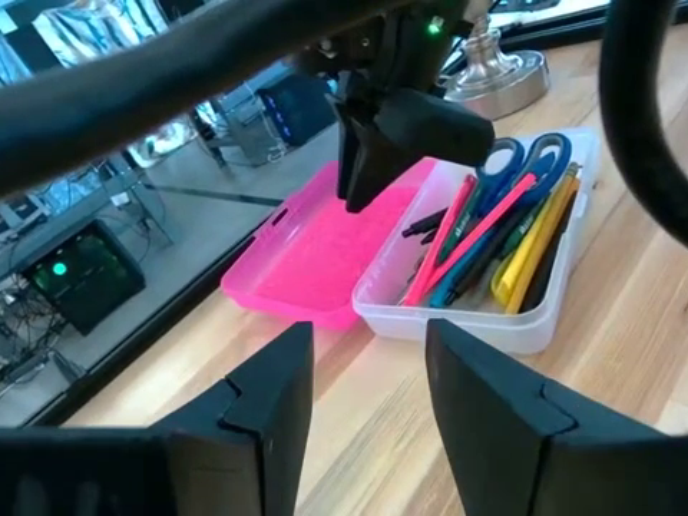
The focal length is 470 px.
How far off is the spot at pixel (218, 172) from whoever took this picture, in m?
3.981
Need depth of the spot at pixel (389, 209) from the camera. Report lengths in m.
0.468
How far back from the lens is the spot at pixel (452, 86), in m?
0.596
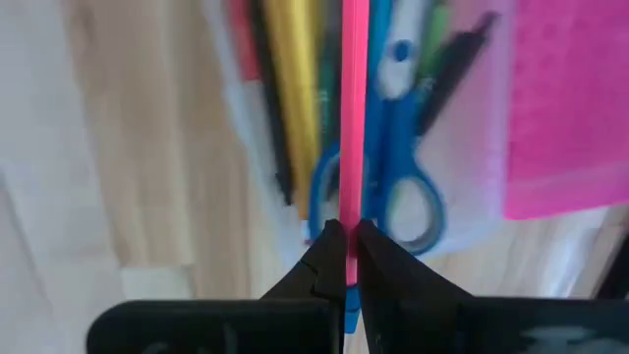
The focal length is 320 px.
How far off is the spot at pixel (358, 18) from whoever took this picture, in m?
0.088
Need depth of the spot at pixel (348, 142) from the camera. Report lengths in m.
0.100
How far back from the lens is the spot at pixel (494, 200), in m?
0.204
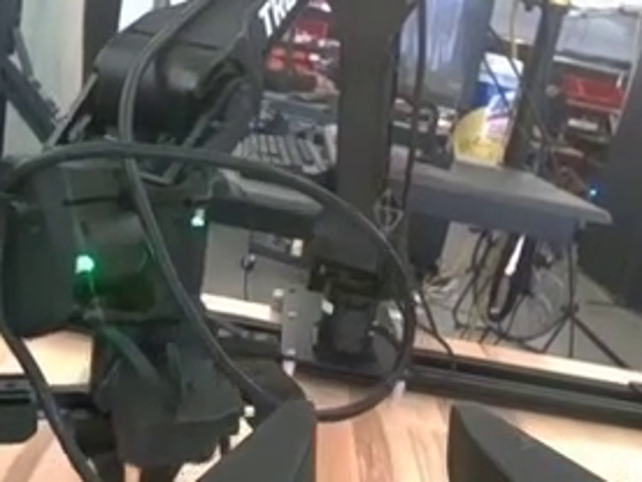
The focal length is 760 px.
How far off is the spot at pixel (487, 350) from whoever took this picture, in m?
0.876
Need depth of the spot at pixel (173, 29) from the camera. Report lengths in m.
0.399
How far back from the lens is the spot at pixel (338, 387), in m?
0.707
